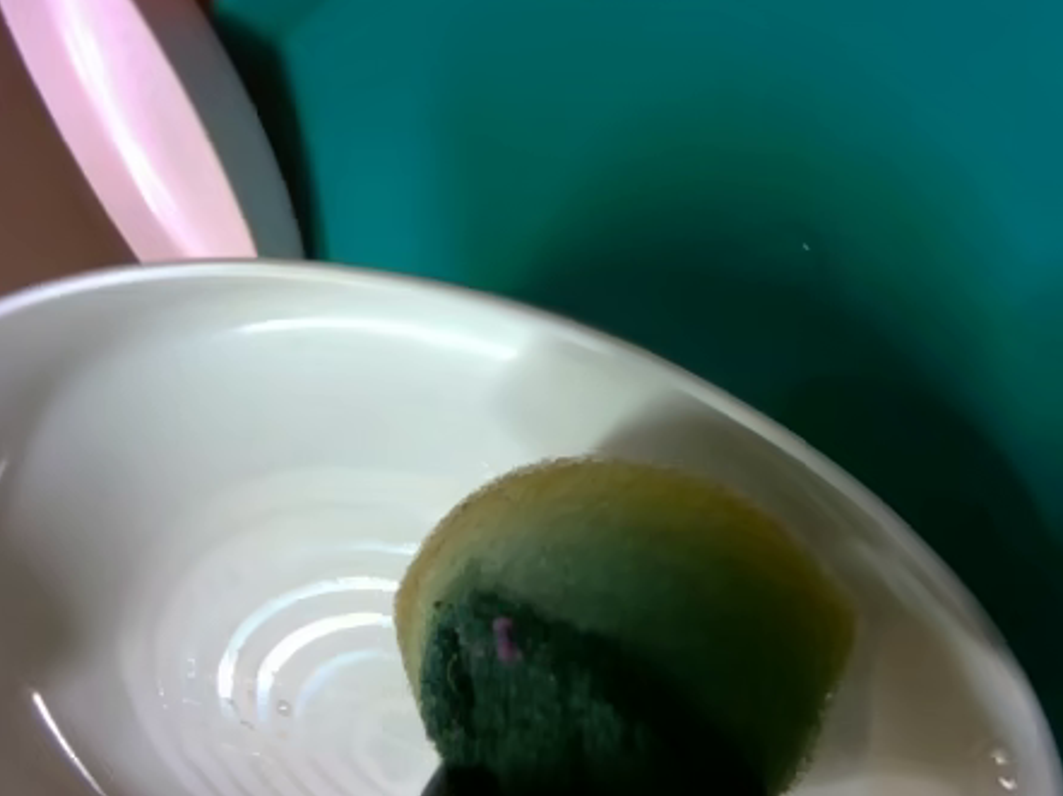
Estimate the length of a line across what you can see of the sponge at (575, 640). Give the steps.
Actual size ≈ 4.2 cm
Endpoints: (403, 586), (818, 716)
Size in the image = sqrt((818 - 403)^2 + (716 - 586)^2) = 435 px
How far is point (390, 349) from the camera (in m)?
0.084
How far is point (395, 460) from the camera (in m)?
0.096
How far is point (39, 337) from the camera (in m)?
0.094
